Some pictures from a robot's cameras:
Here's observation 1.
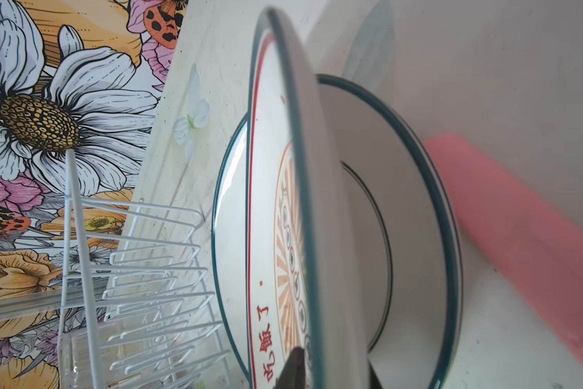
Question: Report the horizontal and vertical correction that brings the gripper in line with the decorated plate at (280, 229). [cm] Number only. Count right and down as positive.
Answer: -2.5, -1.2

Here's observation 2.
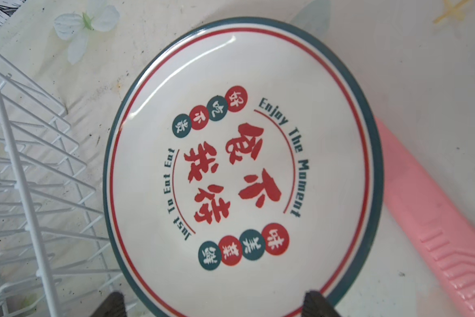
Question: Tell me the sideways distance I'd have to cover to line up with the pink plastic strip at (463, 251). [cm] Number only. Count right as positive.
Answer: 13.4

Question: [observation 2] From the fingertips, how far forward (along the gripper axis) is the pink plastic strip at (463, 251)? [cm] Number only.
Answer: 4.3

